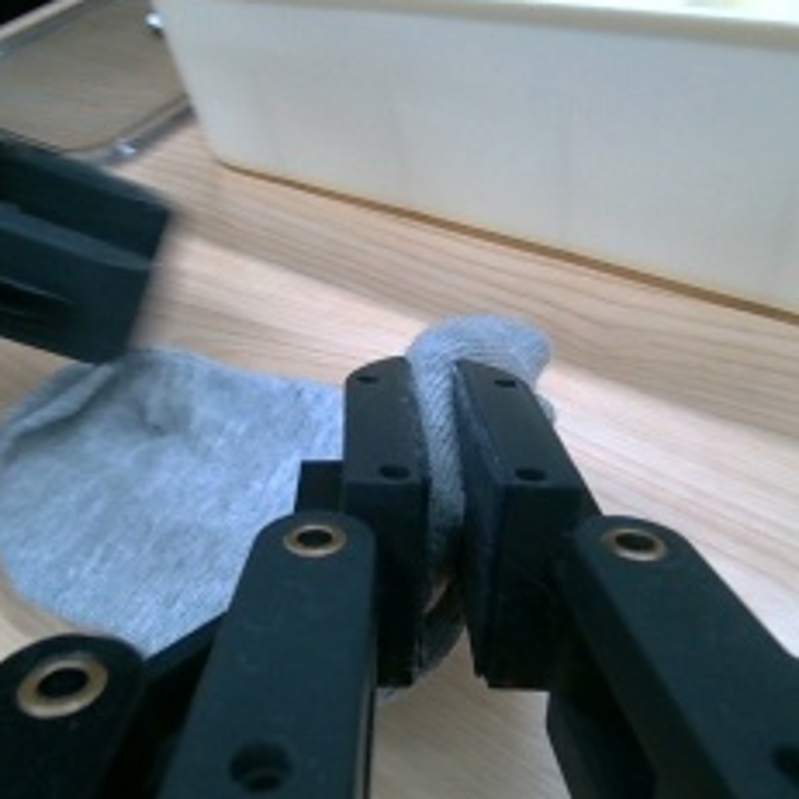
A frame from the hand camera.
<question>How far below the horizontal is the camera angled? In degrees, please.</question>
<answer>about 46 degrees</answer>
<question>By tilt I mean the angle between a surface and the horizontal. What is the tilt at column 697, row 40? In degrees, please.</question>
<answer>about 88 degrees</answer>
